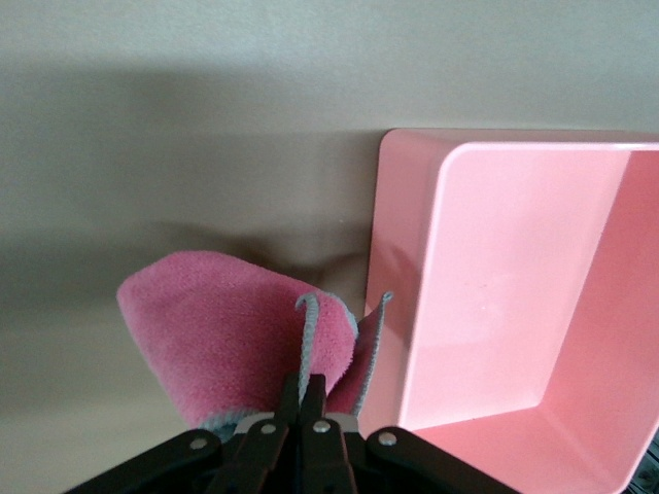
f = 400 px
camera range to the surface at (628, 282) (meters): 0.332
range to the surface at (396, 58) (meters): 0.250
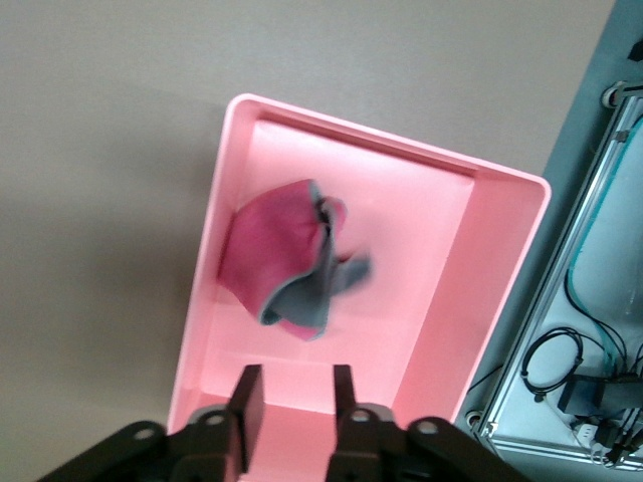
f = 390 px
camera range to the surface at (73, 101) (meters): 0.333
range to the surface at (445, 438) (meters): 0.103
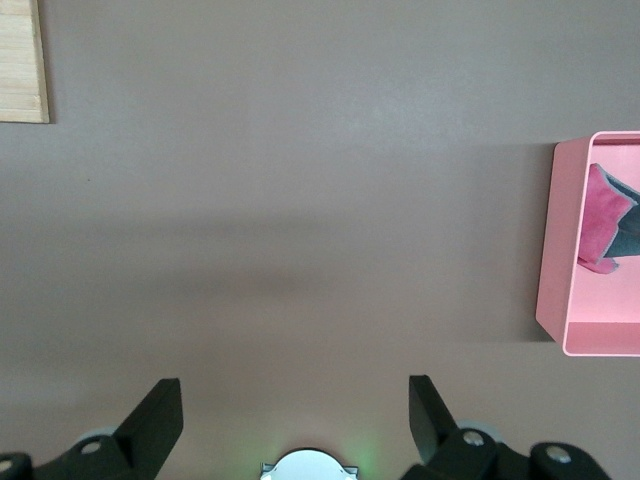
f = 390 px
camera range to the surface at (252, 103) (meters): 0.604
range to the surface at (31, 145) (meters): 0.632
